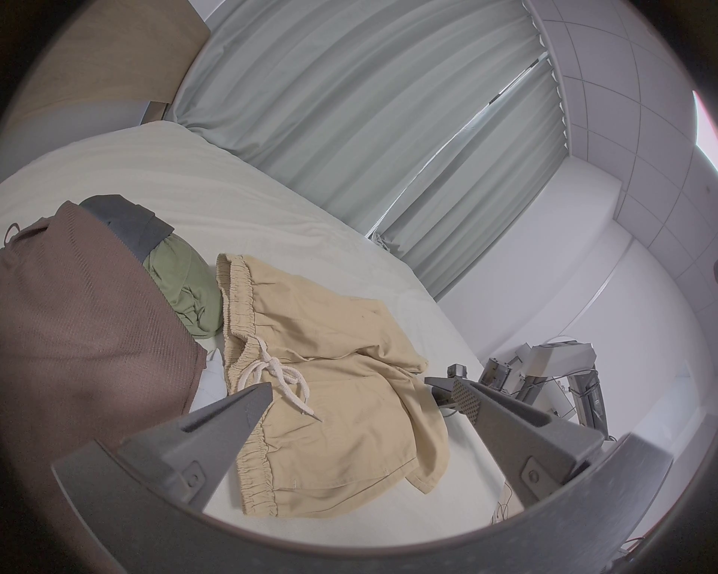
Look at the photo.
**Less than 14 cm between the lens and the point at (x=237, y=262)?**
No

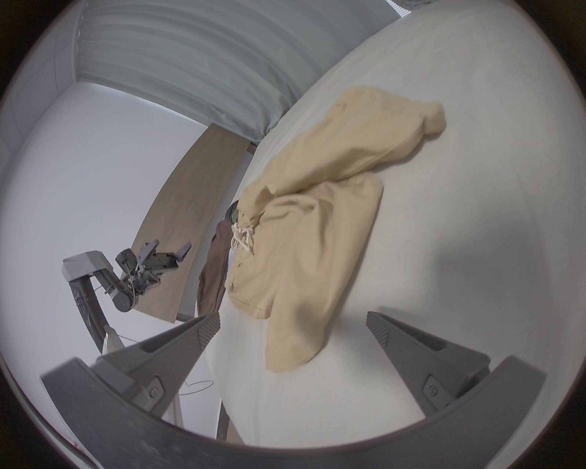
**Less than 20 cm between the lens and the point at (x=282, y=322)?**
Yes

